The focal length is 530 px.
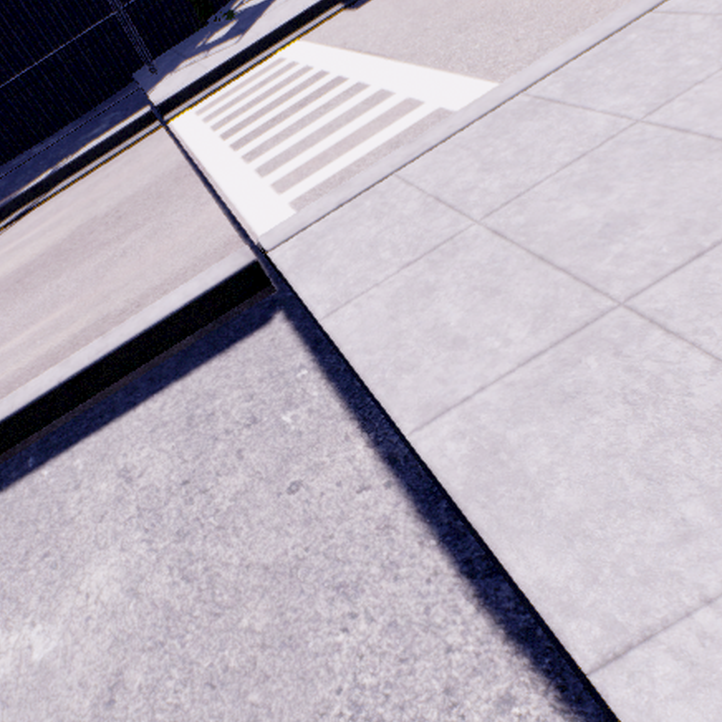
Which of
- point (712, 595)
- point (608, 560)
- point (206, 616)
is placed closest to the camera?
point (712, 595)

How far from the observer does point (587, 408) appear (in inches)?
95.9

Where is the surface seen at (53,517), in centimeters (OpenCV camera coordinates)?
(-243, 124, 388)

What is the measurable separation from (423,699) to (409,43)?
7994 millimetres

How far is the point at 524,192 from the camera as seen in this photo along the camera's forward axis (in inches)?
149

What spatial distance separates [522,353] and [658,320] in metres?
0.60

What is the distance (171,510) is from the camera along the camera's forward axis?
3.49m

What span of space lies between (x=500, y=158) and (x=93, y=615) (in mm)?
4254

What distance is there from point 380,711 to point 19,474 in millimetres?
3965

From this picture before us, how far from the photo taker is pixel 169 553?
3219 millimetres

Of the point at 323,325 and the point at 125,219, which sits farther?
the point at 125,219

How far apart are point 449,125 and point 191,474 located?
11.9 feet

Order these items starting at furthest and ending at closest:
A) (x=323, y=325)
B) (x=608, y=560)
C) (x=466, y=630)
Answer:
(x=323, y=325), (x=466, y=630), (x=608, y=560)

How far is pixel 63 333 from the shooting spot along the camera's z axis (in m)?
5.63

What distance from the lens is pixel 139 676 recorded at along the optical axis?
2.63 meters

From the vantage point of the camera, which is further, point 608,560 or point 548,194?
point 548,194

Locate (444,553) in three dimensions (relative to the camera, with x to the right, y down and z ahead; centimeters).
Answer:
(41, 98, 265)

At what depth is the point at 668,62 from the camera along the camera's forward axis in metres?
4.26

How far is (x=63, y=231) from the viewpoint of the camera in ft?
26.9

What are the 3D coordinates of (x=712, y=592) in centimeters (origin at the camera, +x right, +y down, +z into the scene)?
(114, 76, 179)

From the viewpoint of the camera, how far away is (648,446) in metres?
2.22

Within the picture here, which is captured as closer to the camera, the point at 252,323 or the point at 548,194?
the point at 548,194

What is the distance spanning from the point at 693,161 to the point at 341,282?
85.5 inches
